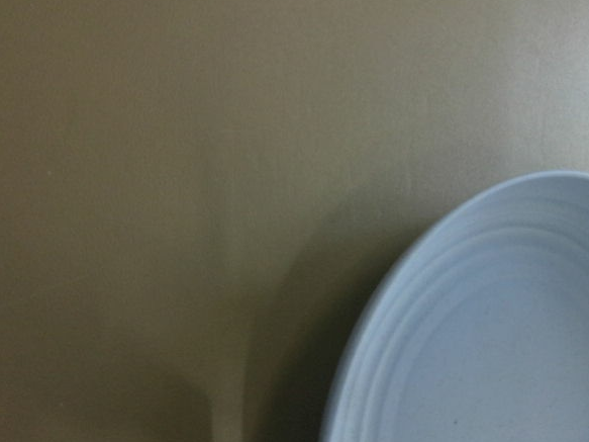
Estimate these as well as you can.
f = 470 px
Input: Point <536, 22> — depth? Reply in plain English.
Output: The range from the camera to point <536, 22> is 22.4 cm.
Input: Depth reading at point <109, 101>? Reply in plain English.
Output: From the look of it, point <109, 101> is 15.0 cm from the camera.
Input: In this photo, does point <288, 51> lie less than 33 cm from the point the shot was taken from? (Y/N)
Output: Y
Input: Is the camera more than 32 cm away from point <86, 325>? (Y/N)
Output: N
